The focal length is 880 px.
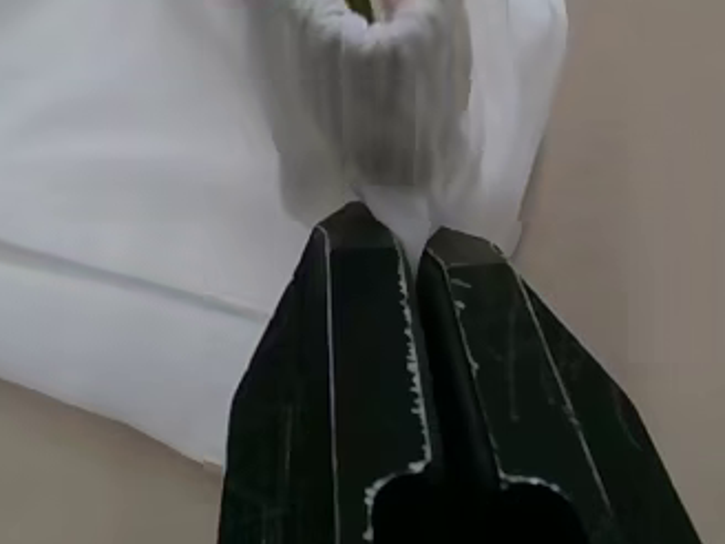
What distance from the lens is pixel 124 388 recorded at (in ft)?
0.485

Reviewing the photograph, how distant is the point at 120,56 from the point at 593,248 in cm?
9.4

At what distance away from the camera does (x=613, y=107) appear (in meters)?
0.163

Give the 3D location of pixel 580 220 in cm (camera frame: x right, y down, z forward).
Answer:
(4.0, -1.0, 16.1)

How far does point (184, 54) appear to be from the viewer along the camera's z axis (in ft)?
0.501

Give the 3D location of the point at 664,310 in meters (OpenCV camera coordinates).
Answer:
(0.055, 0.007, 0.163)

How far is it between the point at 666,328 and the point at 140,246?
96 millimetres

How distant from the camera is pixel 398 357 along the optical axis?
67mm

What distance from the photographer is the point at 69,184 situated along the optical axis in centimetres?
15.3

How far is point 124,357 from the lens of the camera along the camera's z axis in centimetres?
14.8

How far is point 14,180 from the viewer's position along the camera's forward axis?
0.153 metres

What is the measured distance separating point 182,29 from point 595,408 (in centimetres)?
11.1

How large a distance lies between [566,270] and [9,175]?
102mm

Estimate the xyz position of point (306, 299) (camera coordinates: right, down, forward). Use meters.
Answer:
(-0.005, 0.002, 0.072)

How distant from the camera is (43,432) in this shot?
150mm

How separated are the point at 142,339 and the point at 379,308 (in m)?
0.087

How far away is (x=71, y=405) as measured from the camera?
0.151 m
